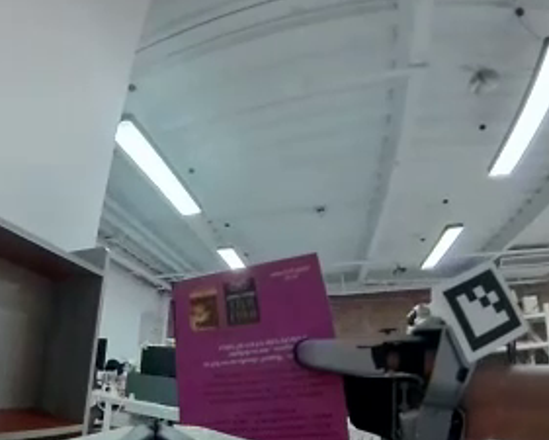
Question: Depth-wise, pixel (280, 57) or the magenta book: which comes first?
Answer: The magenta book

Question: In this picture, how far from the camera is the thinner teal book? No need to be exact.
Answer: Not visible

